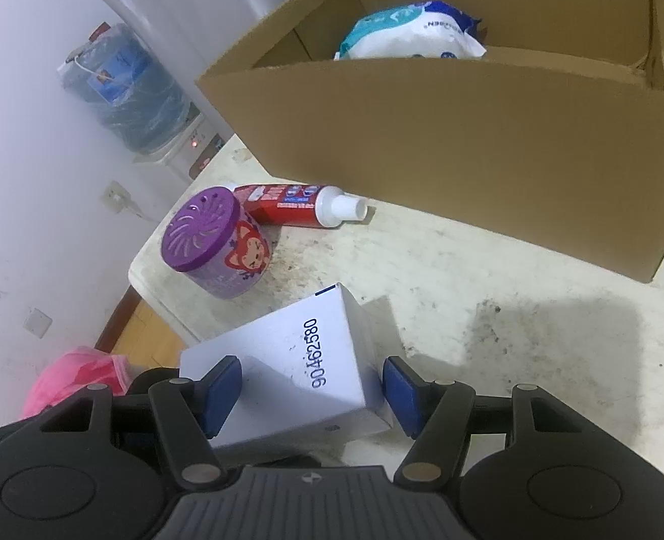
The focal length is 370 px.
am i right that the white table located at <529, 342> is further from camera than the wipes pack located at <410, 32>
No.
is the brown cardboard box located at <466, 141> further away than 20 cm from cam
No.
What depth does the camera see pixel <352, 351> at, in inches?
4.8 in.
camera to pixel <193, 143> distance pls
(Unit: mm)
1052 mm.
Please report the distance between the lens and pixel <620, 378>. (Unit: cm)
13.2 cm.
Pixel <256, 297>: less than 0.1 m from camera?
No.
